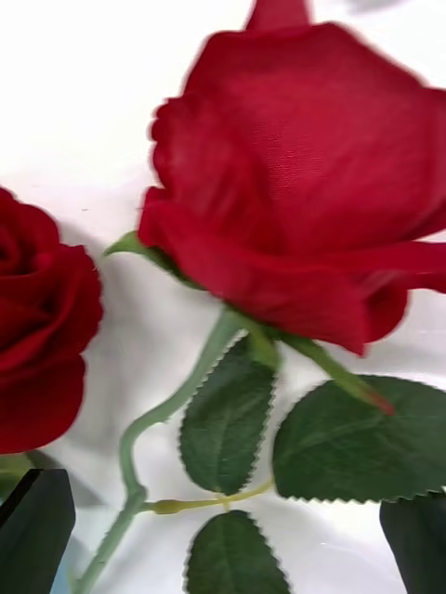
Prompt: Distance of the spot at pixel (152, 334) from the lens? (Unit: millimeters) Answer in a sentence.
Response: The distance from the camera to the spot at pixel (152, 334) comes out to 141 millimeters.

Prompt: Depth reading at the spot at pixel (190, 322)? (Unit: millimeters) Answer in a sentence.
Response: From where the picture was taken, the spot at pixel (190, 322) is about 137 millimeters away.

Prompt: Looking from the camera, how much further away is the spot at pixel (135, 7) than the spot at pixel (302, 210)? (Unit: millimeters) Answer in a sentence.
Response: The distance from the camera to the spot at pixel (135, 7) minus the distance to the spot at pixel (302, 210) comes out to 59 millimeters.

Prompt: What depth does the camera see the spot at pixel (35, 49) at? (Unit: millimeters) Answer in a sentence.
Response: The spot at pixel (35, 49) lies at roughly 138 millimeters from the camera.

